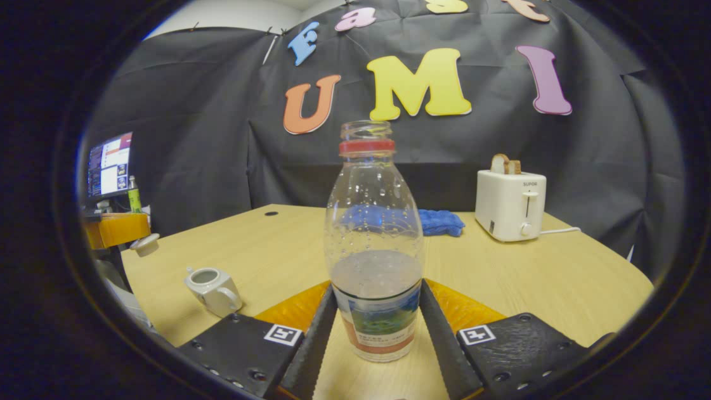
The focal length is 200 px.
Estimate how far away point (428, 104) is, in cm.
57.6
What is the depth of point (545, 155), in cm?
44.7
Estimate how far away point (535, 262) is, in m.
0.259
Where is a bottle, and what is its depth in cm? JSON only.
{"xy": [371, 236], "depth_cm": 9.7}
